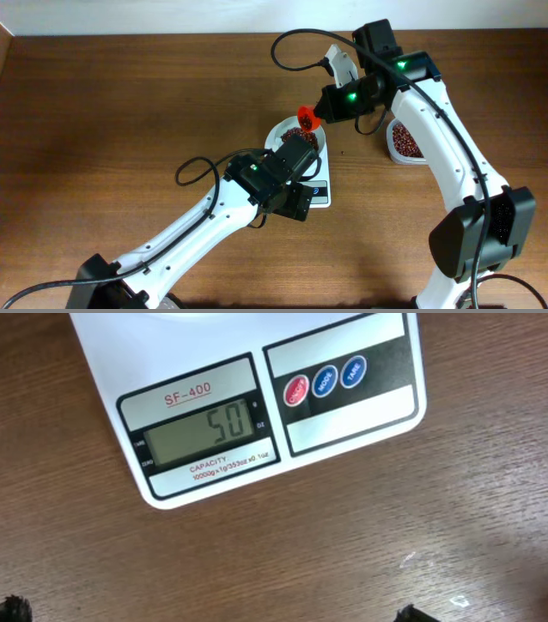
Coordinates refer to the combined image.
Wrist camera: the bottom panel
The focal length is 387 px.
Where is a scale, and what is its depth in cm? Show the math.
Pixel: (196, 347)
Opposite edges: (99, 392), (425, 392)
Span in pixels = 425 - 99 = 326 px
Actual span: about 15.9 cm
Depth = focal length * actual span / span in pixels = 387 * 15.9 / 326 = 18.9 cm
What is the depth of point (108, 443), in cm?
20.8
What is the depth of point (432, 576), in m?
0.23
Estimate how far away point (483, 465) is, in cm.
21.7
